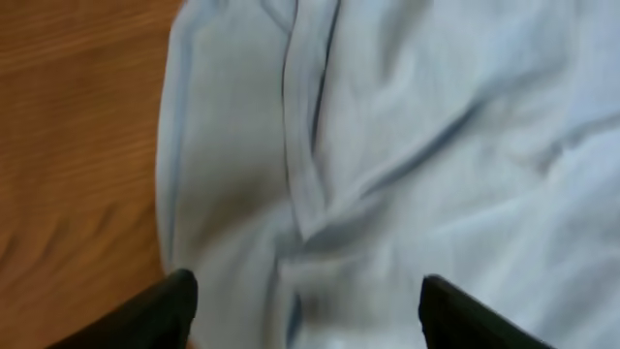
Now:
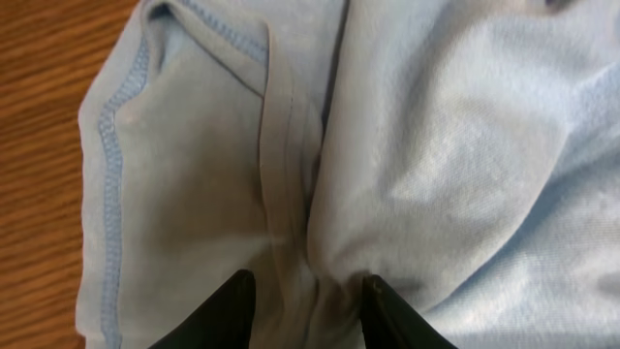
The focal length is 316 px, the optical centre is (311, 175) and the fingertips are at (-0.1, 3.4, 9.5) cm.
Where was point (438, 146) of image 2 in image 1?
[405, 71]
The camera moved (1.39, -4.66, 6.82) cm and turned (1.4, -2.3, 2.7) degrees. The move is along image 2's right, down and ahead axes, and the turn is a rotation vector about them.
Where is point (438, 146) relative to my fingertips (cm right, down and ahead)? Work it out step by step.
Match in image 1: (405, 71)
Lens distortion: small
With the camera's turn undone = (405, 71) rotated by (-1.4, 2.3, -2.7) degrees = (413, 74)
Parallax in y = 74 − 146 = -72 px
Pixels from centre = 74 − 175 = -101 px
Depth = (focal length × move down − pixels from centre × move ahead) / parallax = (316 × (-4.66) − (-101) × 6.82) / (-72) = (-1472.56 − (-688.82)) / (-72) = -783.74 / (-72) = 10.9 cm
Right of the camera = (x − centre x) × depth / focal length = (438 − 311) × 10.9 / 316 = 4.4 cm
Down from the camera = (y − centre y) × depth / focal length = (146 − 175) × 10.9 / 316 = -1.0 cm
From the fingertips = (right, down, depth) − fingertips = (4.4, -1.0, 10.9) − (-0.1, 3.4, 9.5) = (4.5, -4.4, 1.4) cm
Between the fingers? no
